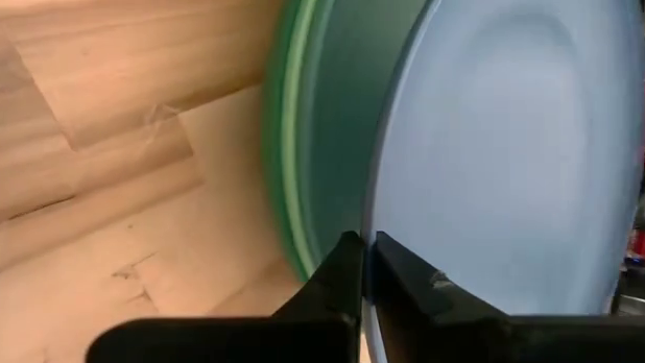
[request] Could you estimate how far the blue plate near <515, 152> is from the camera?
[A] 14.9 cm
[B] 25.3 cm
[reply] [A]
[request] Tell me the distance from the viewpoint to pixel <202, 45>.
[A] 7.0 cm
[B] 25.0 cm
[C] 47.1 cm
[D] 13.2 cm
[reply] [D]
[request] Seen from the camera, which is farther off, pixel <110, 304> or pixel <14, 112>?
[A] pixel <110, 304>
[B] pixel <14, 112>
[reply] [A]
[request] what is distance of pixel <43, 217> to the camera
[A] 10.2 cm
[B] 16.4 cm
[reply] [A]
[request] Based on this photo, what's the distance between the blue plate near <515, 152> and pixel <202, 45>?
[A] 9.5 cm
[B] 6.5 cm
[C] 13.9 cm
[reply] [C]
[request] How long would a straight line from pixel <43, 217> to pixel <110, 304> be?
[A] 5.4 cm
[B] 3.8 cm
[C] 7.7 cm
[D] 10.9 cm
[reply] [B]
[request] Say how far pixel <235, 175> is from pixel <14, 112>.
[A] 5.1 cm
[B] 3.4 cm
[C] 7.6 cm
[D] 11.4 cm
[reply] [C]
[request] Which one is more distant from the lens: pixel <167, 196> or pixel <235, 175>?
[A] pixel <167, 196>
[B] pixel <235, 175>
[reply] [B]
